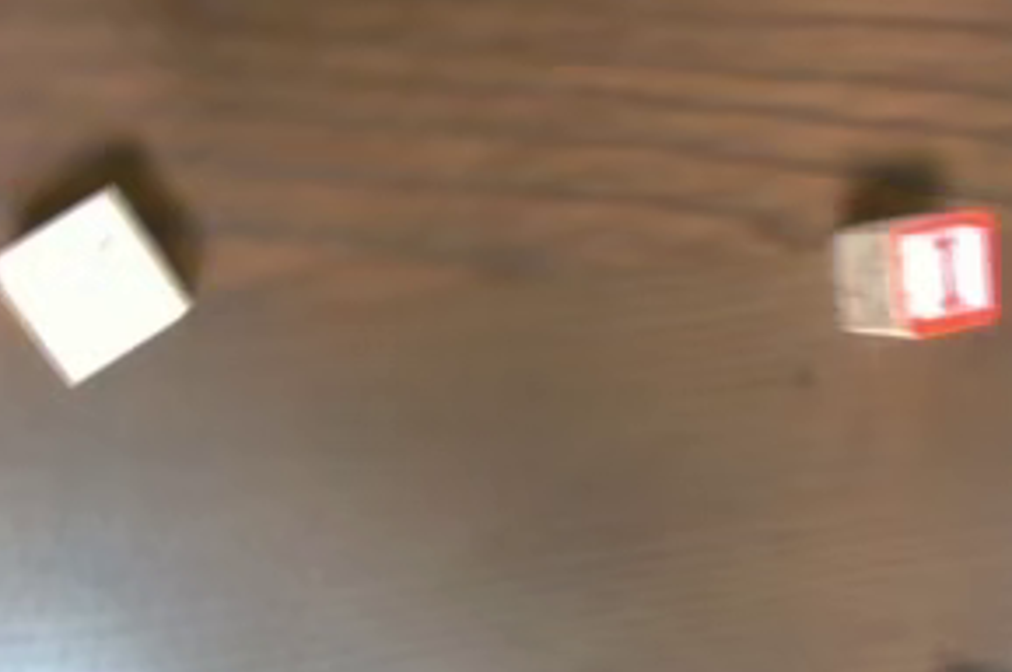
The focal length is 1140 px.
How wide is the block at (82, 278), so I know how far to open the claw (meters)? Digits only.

0.032

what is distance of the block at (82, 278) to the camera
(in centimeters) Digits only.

24.1

